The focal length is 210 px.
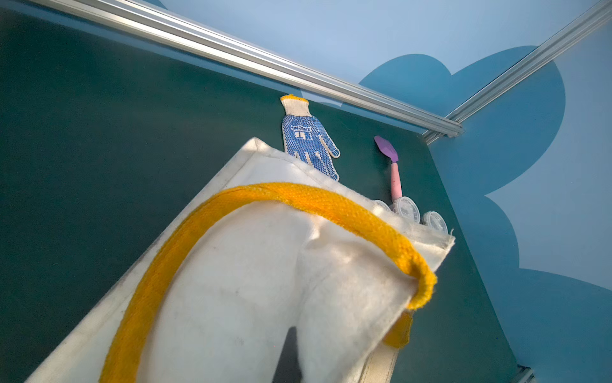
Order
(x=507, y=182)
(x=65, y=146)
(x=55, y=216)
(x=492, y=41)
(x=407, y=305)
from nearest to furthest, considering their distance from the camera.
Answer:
(x=407, y=305) < (x=55, y=216) < (x=65, y=146) < (x=492, y=41) < (x=507, y=182)

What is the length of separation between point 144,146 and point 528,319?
1020mm

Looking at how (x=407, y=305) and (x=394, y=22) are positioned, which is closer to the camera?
(x=407, y=305)

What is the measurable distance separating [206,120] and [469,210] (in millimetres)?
865

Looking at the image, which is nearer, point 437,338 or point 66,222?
point 66,222

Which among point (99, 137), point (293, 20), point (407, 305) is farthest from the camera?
point (293, 20)

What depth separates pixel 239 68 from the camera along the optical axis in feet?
1.412

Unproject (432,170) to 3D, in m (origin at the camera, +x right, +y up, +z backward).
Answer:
(0.431, 0.100, -0.708)

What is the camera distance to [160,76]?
1.183ft

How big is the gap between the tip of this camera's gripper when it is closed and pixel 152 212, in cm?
28.4

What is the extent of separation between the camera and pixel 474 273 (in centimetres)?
62.0

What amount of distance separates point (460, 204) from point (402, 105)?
0.425m

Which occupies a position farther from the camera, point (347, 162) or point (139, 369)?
point (347, 162)

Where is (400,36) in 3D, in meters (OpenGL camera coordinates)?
(0.219, 0.345, -0.474)

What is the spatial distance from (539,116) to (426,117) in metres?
0.298

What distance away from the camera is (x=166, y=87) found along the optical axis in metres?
0.359

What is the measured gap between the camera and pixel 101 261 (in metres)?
0.249

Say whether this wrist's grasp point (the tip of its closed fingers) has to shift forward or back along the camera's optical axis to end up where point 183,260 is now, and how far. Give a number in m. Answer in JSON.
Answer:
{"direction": "forward", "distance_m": 0.062}

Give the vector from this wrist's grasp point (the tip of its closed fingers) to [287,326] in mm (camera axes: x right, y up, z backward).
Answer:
(-8, -13, -23)

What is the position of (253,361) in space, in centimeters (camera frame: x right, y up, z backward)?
(-2.7, -8.2, -11.9)

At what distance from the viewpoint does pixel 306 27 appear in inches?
16.18

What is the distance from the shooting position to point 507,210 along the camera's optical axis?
26.37 inches

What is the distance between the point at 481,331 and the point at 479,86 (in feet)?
2.220

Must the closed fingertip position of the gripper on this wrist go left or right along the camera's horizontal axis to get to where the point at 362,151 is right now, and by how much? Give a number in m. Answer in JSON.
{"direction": "right", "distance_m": 0.154}

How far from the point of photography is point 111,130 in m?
0.300

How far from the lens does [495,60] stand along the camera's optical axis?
599 millimetres

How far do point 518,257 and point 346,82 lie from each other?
705 millimetres
